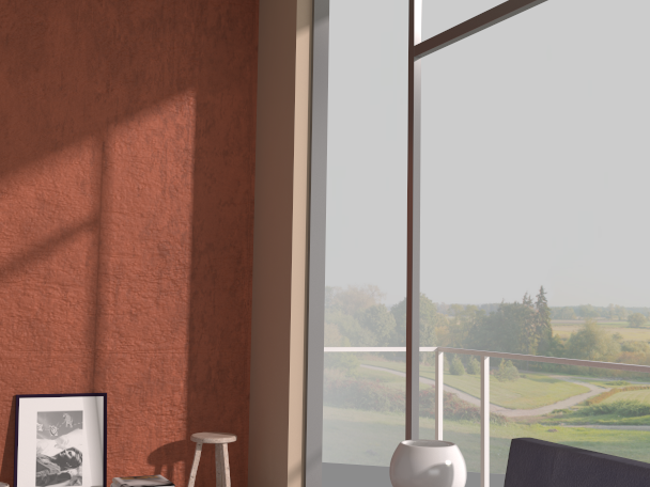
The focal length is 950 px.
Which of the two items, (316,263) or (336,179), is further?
(336,179)

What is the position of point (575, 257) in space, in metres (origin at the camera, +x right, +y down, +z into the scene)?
(5.49, 0.31, 20.90)

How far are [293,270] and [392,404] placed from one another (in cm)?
1732

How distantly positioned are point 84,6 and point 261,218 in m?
1.50

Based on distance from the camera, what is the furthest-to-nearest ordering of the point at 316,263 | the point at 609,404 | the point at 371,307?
the point at 371,307 → the point at 609,404 → the point at 316,263

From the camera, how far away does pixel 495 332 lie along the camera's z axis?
21.2 meters

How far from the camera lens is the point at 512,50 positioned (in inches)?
848

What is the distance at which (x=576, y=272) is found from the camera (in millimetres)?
20870

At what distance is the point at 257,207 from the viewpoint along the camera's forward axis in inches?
211

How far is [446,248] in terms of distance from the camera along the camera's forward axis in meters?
21.7

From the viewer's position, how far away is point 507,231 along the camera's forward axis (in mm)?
21314

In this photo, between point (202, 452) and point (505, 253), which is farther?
point (505, 253)

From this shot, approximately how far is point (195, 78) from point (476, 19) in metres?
2.13

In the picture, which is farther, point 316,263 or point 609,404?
point 609,404

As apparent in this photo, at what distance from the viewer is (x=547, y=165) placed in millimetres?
21181

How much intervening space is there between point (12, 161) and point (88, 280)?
2.40ft

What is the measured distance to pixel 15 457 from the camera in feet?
15.5

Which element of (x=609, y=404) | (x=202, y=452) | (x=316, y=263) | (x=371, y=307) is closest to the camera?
(x=316, y=263)

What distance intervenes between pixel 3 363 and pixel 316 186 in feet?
6.00

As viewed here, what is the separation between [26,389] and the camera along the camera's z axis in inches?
191

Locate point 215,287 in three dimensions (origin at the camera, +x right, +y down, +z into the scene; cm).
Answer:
(-61, 25, 529)

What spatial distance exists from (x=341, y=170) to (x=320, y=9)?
57.3 ft

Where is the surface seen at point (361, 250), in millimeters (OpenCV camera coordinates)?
(859, 158, 22155)
